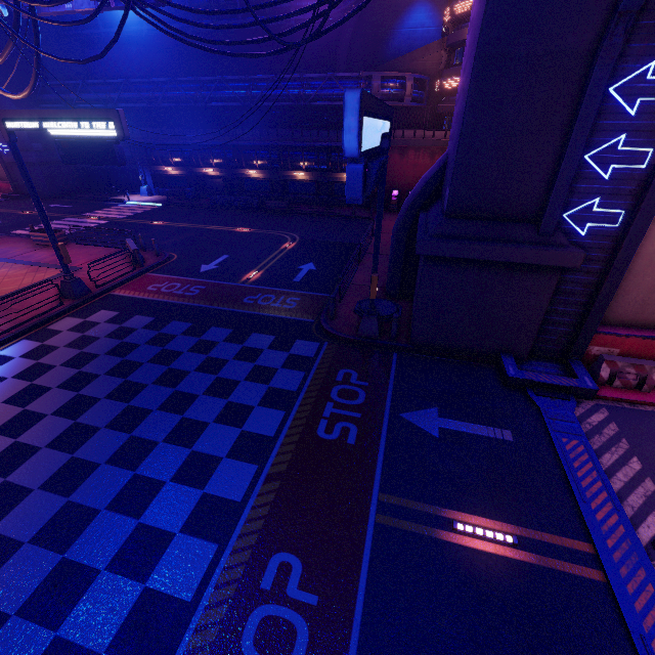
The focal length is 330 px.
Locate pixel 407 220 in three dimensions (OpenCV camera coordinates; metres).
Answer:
(3.29, -4.39, 13.43)

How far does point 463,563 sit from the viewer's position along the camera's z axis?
614 cm

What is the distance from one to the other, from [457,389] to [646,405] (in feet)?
17.7

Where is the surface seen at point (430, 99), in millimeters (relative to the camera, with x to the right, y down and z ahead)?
(9525, -21088, 30328)

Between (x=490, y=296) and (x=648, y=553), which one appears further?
(x=490, y=296)

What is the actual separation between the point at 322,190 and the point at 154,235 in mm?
16914

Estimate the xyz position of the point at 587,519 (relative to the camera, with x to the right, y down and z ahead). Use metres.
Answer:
(5.39, 3.97, 6.78)

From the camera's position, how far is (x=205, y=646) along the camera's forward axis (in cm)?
514

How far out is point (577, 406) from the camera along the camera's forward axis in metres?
9.65

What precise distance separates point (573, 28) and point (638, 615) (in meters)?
11.5

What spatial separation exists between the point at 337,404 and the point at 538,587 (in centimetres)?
568

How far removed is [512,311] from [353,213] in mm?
22191

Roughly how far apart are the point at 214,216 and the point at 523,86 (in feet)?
88.5

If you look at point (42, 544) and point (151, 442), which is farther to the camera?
point (151, 442)

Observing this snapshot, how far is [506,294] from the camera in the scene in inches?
402

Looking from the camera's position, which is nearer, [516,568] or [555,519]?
[516,568]

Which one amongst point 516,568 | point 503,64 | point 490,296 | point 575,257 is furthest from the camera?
point 490,296

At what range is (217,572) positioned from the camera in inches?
236

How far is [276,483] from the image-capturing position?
7500 mm

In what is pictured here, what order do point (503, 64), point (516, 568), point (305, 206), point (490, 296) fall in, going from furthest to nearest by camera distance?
point (305, 206) → point (490, 296) → point (503, 64) → point (516, 568)

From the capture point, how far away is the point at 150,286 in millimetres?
16766

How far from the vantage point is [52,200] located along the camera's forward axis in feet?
118

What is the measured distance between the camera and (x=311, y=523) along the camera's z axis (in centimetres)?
675
